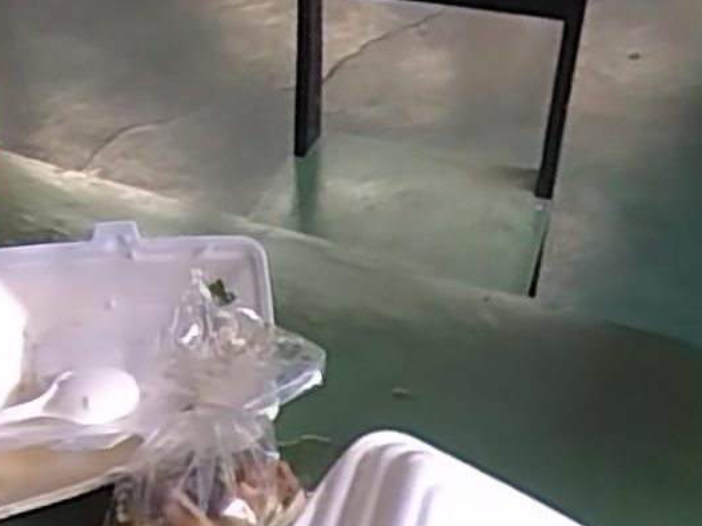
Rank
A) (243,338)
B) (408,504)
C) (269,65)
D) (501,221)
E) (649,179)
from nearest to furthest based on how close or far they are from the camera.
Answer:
1. (408,504)
2. (243,338)
3. (501,221)
4. (649,179)
5. (269,65)

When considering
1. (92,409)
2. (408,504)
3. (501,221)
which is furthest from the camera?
(501,221)

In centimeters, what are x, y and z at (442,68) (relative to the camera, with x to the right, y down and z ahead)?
(21.8, -46.2, 250.4)

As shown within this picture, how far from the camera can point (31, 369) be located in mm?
608

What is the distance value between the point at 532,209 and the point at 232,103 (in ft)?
3.77

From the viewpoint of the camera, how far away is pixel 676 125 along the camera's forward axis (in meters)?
2.11

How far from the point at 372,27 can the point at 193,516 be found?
2134 millimetres

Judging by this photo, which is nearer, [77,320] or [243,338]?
[243,338]

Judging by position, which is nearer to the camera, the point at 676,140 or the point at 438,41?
the point at 676,140

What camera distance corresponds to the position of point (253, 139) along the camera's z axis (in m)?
2.15

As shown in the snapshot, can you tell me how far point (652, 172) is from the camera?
6.753 feet

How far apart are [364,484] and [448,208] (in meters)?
0.92

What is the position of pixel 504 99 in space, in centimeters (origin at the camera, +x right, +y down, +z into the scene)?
(33.1, -35.4, 228.2)

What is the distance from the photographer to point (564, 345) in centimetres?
67.3

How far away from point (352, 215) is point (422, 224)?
0.270ft

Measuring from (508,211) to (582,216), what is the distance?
33.78 inches

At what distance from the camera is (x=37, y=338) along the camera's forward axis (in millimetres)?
610

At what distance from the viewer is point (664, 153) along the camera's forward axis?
6.767 feet

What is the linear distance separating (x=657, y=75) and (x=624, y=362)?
199.4 cm

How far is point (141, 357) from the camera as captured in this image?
61.6cm

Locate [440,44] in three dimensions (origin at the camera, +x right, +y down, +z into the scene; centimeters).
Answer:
(21.2, -52.0, 250.5)

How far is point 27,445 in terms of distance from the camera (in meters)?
0.56

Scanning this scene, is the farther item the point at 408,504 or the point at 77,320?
the point at 77,320
